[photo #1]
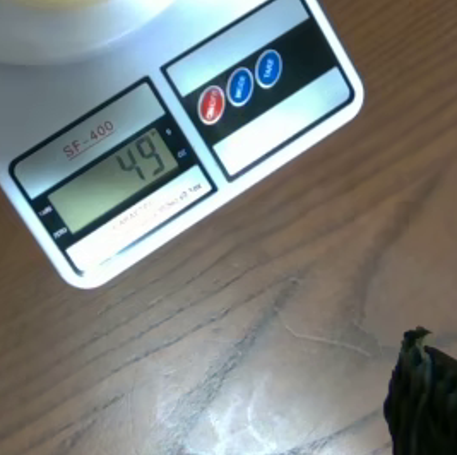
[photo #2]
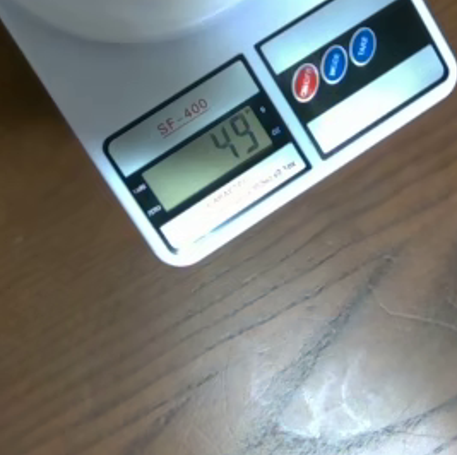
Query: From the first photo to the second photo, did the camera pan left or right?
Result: left
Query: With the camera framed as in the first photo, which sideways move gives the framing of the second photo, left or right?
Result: left
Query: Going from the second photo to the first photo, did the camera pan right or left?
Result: right
